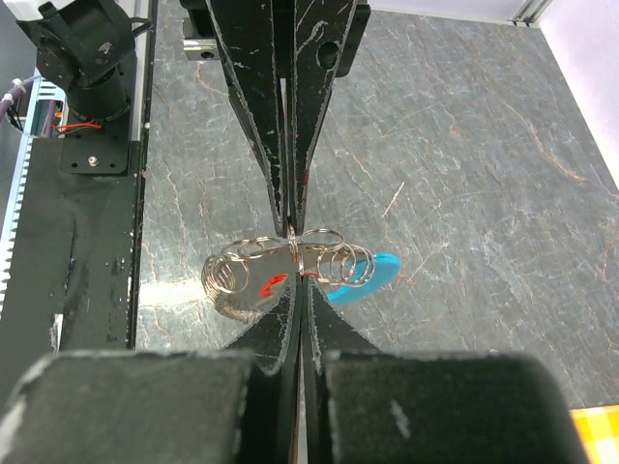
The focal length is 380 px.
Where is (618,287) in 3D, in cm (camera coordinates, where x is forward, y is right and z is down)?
(51.6, 42.9, 7.6)

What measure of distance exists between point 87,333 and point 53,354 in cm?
3.2

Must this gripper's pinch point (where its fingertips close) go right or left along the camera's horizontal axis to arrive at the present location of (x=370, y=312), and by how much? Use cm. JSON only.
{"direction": "right", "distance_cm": 7.4}

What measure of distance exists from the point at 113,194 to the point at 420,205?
1.246 feet

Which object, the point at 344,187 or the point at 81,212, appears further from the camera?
the point at 344,187

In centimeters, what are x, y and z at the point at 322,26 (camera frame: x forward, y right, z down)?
(11.9, 0.5, -6.5)

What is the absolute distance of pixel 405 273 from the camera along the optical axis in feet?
1.517

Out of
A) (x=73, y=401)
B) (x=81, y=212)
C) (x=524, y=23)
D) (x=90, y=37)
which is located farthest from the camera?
(x=524, y=23)

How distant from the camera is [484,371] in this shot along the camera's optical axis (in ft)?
0.108

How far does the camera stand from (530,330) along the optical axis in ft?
1.523

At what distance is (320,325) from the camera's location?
95mm

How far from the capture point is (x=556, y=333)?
469 mm

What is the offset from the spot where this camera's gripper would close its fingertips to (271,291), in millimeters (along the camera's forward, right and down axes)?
(39, -16, 8)

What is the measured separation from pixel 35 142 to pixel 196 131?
18.2 cm

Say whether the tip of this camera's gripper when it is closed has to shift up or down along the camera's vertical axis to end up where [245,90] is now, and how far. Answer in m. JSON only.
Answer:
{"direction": "up", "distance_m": 0.070}

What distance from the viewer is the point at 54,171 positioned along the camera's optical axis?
1.390ft

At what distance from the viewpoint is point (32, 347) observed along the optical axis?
351 mm

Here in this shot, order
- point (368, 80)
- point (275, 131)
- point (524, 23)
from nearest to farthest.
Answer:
point (275, 131) < point (368, 80) < point (524, 23)

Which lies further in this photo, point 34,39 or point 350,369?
point 34,39

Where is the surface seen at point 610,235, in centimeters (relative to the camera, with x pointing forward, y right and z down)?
(55.1, 44.7, 0.4)

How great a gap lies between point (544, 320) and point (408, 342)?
0.190m

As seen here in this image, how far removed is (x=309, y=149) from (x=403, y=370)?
12.3cm

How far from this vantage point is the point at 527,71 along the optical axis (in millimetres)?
669

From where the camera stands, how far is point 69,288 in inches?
14.93

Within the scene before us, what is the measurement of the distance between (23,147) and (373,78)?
478 mm

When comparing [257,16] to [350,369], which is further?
[257,16]

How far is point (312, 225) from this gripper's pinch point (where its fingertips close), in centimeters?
31.6
